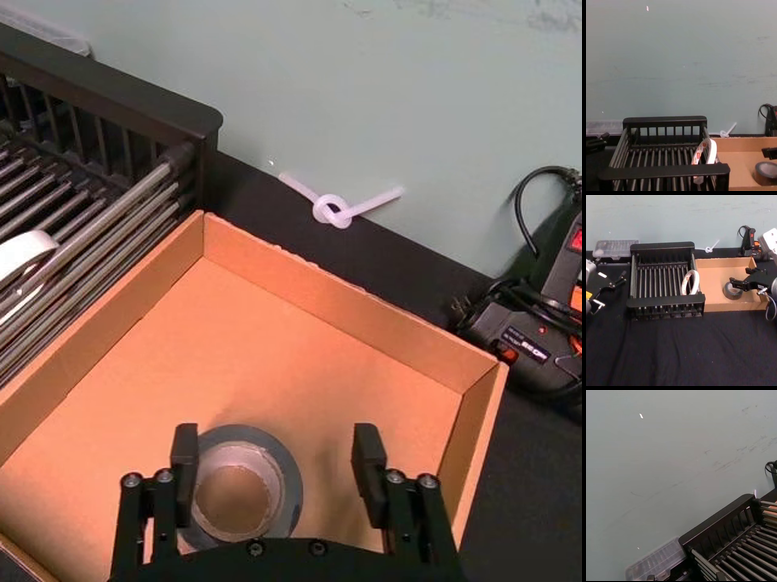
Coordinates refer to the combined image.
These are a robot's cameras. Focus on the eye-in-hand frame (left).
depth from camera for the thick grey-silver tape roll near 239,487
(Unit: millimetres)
Approx. 233 millimetres.
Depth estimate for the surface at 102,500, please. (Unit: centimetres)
Approx. 21.9 centimetres.
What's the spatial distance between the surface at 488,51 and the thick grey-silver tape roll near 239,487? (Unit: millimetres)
Approx. 264 millimetres.
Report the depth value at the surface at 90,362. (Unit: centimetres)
Approx. 25.5 centimetres.
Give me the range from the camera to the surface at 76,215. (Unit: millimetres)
Approx. 330 millimetres.
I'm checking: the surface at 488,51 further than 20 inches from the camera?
No.
